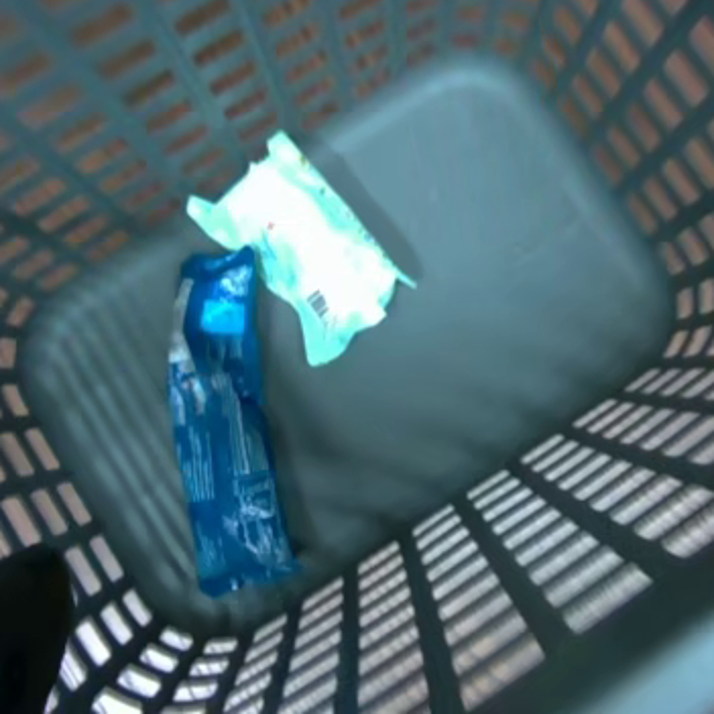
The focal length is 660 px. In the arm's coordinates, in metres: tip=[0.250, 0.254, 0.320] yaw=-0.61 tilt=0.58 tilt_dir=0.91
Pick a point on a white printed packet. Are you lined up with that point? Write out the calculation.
White printed packet: at (281, 214)
Spot straight below the gripper: (388, 468)
Gap right in the image ≈ -0.063 m
Gap up in the image ≈ 0.143 m
Image right, in the arm's axes = (cos(yaw), sin(yaw)) = (cos(-0.61), sin(-0.61)) = (0.820, -0.573)
Image up, in the arm's axes = (-sin(yaw), cos(yaw)) = (0.573, 0.820)
Move = gap right · image right + gap up · image up = -0.063 · (0.820, -0.573) + 0.143 · (0.573, 0.820) = (0.030, 0.153) m
Goal = tip + move = (0.250, 0.254) + (0.030, 0.153) = (0.280, 0.407) m
Length of the move = √(0.030² + 0.153²) = 0.156 m
Lined up (within 0.02 m)? 0.156 ≥ 0.02, so no
